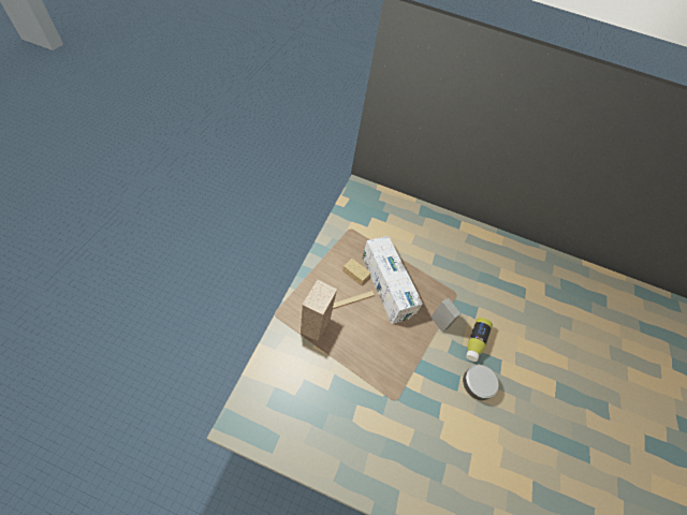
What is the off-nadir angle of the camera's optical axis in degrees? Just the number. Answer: 34
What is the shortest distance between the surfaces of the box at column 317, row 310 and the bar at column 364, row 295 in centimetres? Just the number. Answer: 1.2
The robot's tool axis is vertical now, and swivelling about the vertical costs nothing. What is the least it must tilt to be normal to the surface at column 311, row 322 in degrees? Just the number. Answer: 90
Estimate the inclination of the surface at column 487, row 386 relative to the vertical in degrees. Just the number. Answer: 90
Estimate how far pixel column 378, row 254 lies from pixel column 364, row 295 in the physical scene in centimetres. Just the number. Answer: 12.4
